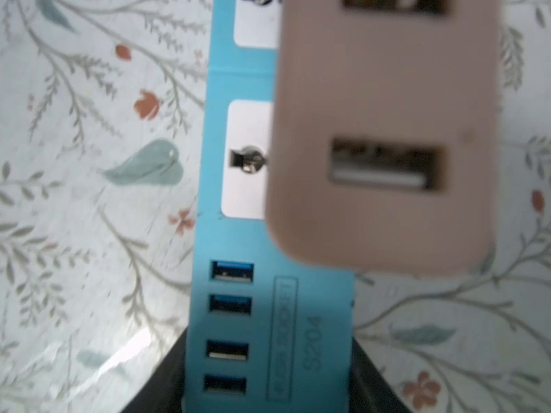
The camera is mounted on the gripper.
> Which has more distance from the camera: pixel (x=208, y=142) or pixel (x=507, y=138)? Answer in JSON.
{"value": "pixel (x=507, y=138)"}
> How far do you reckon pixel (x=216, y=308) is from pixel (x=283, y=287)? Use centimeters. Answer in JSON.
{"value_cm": 2}
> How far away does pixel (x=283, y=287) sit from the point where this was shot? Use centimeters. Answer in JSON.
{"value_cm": 7}
